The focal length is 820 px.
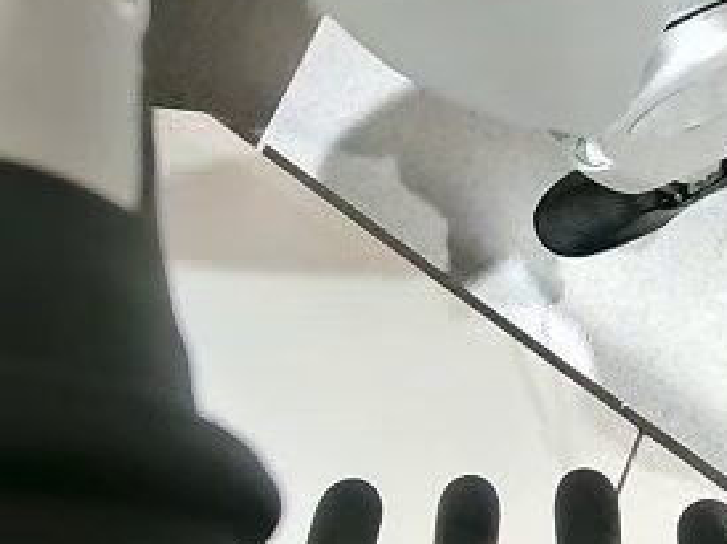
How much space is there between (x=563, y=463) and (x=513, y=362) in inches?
3.76

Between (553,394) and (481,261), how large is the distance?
0.565ft

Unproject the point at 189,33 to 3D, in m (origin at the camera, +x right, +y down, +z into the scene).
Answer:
(-0.123, -0.176, 0.674)

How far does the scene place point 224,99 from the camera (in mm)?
669

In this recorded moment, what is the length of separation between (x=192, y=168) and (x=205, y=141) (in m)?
0.051

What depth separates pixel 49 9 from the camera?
0.253ft

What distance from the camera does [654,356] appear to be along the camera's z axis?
23.64 inches

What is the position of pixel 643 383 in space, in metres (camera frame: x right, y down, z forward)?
(0.216, 0.085, 0.604)

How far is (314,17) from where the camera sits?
63.6 cm

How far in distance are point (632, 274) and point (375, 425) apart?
0.322 meters

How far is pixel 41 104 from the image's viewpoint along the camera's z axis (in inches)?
2.76

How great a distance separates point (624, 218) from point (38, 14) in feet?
1.666

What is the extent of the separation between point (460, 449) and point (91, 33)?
31.3cm

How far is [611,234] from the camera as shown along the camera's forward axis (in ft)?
1.809

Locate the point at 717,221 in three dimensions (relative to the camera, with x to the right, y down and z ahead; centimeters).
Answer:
(25.9, -3.7, 57.7)

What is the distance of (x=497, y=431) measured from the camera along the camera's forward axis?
1.325 ft

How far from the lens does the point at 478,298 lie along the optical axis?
2.095ft

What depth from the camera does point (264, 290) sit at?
41.2 centimetres
